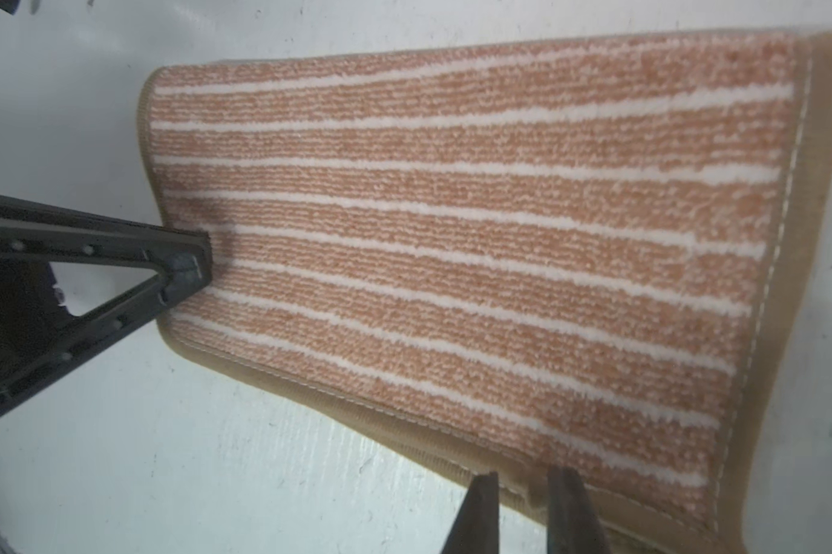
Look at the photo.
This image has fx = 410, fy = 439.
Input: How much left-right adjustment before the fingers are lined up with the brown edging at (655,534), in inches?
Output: Right by 1.5 inches
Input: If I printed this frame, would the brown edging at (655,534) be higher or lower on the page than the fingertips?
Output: Lower
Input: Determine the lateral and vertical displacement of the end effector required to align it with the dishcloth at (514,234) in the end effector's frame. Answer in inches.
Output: Right by 0.2 inches / up by 1.6 inches
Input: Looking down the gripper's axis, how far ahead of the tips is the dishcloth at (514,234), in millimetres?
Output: 41 millimetres
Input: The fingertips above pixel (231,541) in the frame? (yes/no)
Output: Yes
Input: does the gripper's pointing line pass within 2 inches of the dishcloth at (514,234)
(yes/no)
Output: Yes
